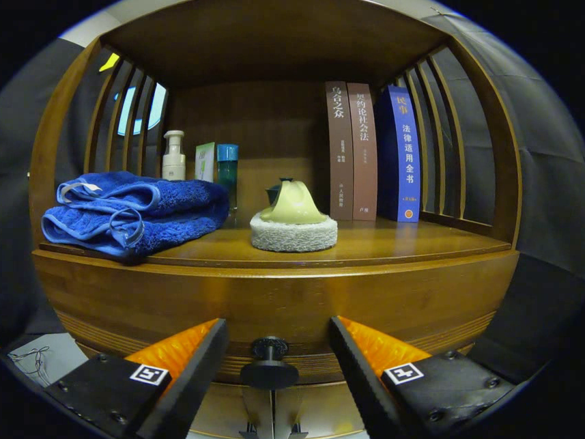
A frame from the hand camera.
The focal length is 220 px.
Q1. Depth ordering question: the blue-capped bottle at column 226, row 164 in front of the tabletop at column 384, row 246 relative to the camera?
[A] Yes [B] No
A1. B

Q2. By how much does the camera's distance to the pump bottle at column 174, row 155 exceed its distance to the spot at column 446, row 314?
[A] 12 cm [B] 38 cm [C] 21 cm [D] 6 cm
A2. C

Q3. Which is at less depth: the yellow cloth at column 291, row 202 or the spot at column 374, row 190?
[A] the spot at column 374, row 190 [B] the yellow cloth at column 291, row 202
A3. B

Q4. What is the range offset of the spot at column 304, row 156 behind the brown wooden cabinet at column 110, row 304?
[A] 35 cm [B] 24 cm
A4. A

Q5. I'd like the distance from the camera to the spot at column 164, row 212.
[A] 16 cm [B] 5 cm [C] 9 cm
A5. A

